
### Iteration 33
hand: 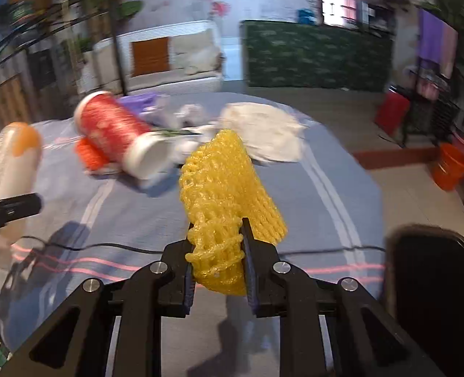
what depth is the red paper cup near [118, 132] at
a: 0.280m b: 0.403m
a: 0.280m
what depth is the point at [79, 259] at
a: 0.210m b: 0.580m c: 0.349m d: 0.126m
a: 0.210m

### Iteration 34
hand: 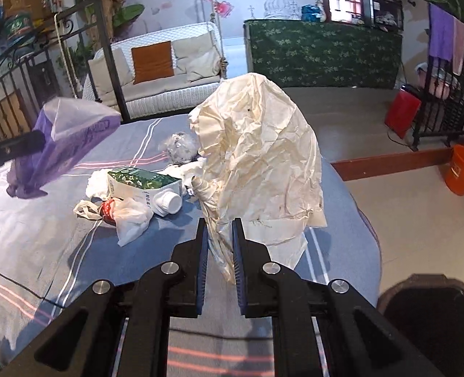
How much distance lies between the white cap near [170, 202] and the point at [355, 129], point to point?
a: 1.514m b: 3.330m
a: 1.514m
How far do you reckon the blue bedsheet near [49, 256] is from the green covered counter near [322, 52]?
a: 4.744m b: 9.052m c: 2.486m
c: 2.486m
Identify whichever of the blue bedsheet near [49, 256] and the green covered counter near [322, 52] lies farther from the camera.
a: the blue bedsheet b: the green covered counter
b: the green covered counter
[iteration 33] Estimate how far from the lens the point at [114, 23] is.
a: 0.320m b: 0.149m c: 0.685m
c: 0.685m
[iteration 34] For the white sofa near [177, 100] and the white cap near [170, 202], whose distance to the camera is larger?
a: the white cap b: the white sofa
b: the white sofa

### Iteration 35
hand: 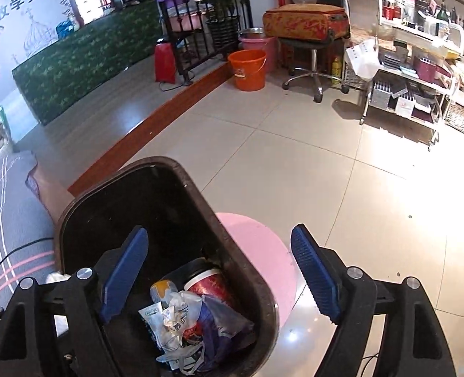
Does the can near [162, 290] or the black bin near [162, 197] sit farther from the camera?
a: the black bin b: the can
b: the can
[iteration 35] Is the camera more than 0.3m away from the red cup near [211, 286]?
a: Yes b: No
a: Yes

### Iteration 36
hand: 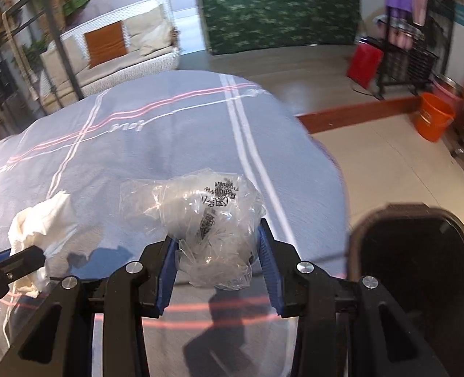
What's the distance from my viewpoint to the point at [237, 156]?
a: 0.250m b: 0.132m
a: 0.250m
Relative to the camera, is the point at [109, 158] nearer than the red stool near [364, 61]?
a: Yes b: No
a: Yes
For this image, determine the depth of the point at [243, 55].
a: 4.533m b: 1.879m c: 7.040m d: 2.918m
b: 1.879m

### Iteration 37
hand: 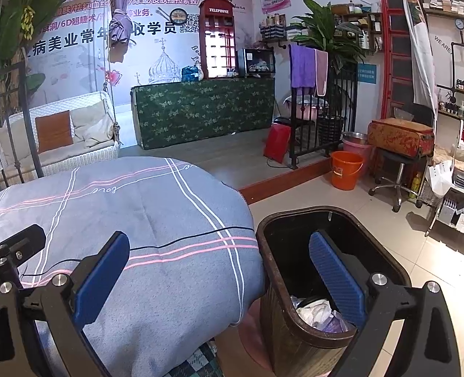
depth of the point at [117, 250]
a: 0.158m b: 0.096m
b: 0.096m
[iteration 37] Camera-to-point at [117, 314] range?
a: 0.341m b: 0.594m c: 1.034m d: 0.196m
d: 0.196m
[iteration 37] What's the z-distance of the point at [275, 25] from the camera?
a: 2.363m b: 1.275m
a: 2.363m
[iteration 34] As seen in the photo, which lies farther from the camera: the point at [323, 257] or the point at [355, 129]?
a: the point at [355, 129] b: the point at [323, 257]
a: the point at [355, 129]
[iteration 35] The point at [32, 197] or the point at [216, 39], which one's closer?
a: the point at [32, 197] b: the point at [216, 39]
a: the point at [32, 197]
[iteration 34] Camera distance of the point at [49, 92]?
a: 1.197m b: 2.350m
a: 1.197m
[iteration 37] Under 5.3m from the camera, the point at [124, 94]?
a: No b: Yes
b: Yes
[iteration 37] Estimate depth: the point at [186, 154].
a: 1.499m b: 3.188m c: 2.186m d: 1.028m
c: 2.186m
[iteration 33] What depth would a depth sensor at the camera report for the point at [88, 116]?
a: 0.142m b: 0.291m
b: 0.291m
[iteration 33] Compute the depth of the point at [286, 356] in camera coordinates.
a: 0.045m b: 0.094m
a: 0.045m
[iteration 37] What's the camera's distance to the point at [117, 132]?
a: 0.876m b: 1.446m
b: 1.446m
